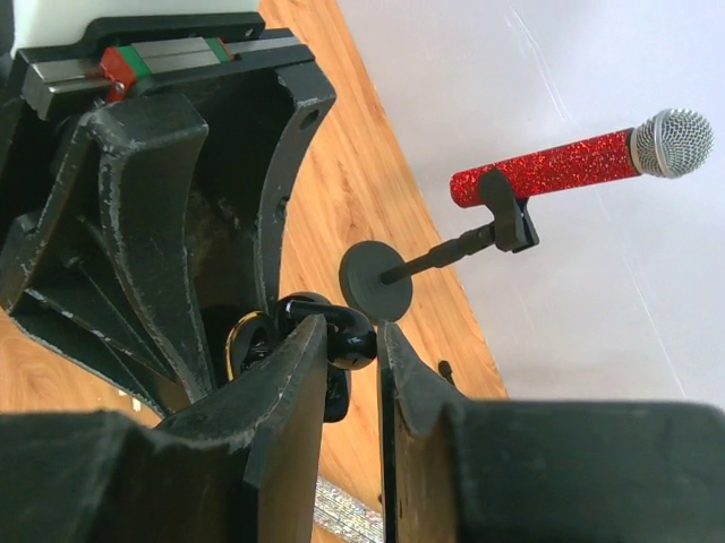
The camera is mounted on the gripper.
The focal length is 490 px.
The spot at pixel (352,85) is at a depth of 0.707m.
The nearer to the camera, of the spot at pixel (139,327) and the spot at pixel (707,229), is the spot at pixel (139,327).
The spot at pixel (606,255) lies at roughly 0.575m from the camera.
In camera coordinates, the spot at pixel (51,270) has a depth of 0.133m.
